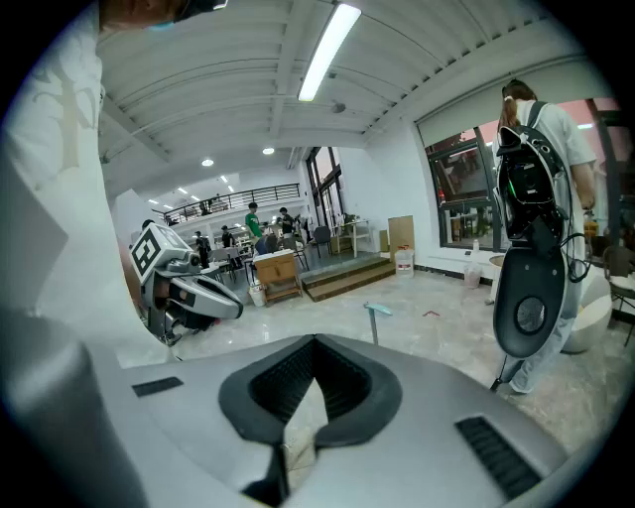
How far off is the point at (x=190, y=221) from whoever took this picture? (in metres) It's roughly 5.781 metres from the lens.
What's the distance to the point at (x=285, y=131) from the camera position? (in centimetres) 219.0 centimetres from the camera.
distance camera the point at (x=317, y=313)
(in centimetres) Around 180.8 centimetres.
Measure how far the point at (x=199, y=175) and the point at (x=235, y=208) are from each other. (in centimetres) Close to 241.4 centimetres.
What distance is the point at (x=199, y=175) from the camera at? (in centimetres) It's 536.9 centimetres away.
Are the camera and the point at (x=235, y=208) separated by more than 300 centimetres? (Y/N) Y.
